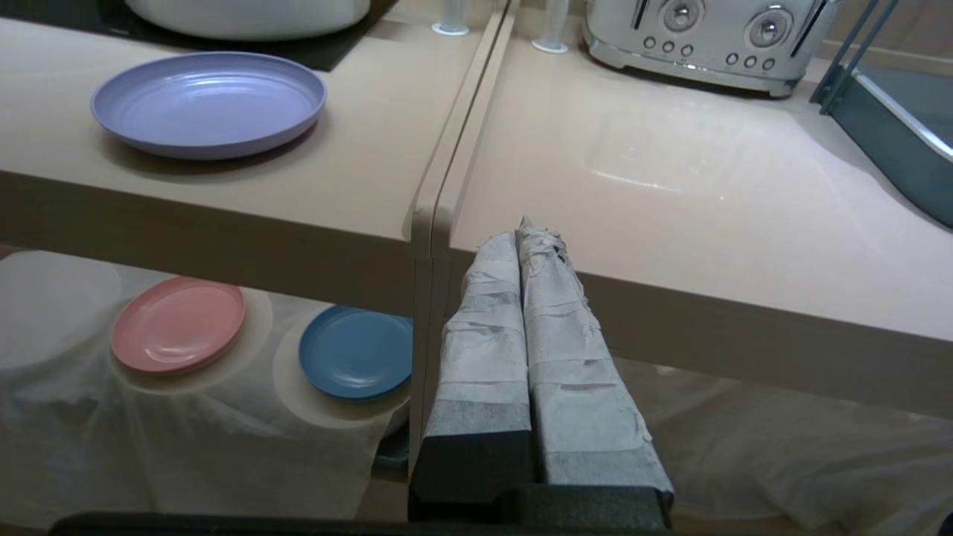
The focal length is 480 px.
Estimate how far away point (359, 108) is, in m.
0.50
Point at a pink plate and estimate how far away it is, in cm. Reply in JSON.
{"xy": [178, 322], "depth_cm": 76.5}
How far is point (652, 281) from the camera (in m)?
0.35
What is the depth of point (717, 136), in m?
0.55
